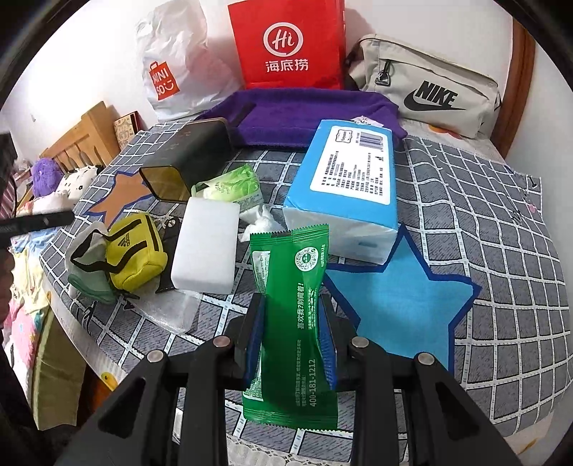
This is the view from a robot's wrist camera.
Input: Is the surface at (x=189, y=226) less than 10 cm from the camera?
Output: Nope.
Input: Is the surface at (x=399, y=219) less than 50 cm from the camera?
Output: Yep.
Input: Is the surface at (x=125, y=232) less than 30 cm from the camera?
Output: Yep.
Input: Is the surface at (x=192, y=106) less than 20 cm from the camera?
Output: Nope.
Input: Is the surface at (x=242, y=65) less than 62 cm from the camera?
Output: Yep.
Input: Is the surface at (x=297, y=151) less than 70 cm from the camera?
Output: Yep.
